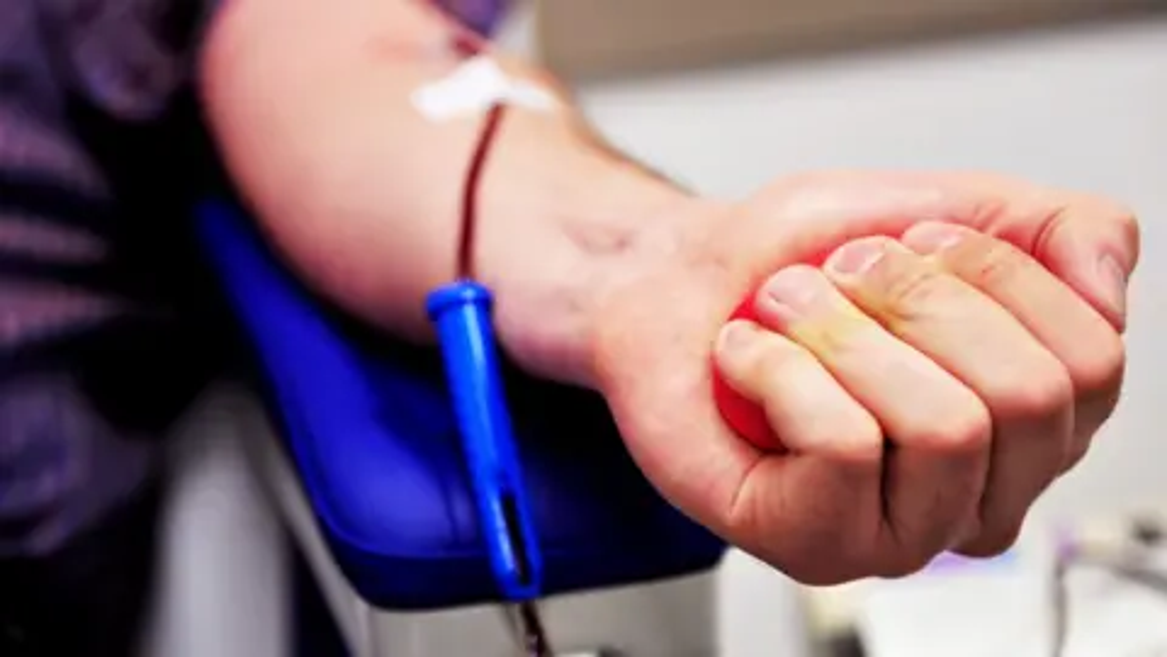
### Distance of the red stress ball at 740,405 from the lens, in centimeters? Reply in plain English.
In camera coordinates, the red stress ball at 740,405 has a depth of 49.3 centimeters.

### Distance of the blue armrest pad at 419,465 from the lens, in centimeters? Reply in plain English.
In camera coordinates, the blue armrest pad at 419,465 has a depth of 55.4 centimeters.

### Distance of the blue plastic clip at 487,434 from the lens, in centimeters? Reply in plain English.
In camera coordinates, the blue plastic clip at 487,434 has a depth of 54.3 centimeters.

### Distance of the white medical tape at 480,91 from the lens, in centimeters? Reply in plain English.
In camera coordinates, the white medical tape at 480,91 has a depth of 63.6 centimeters.

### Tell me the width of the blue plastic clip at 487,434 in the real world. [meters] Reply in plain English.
Measured across, the blue plastic clip at 487,434 comes to 0.011 meters.

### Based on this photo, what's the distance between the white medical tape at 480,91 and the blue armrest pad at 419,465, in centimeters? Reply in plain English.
The Euclidean distance from the white medical tape at 480,91 to the blue armrest pad at 419,465 measures 12.1 centimeters.

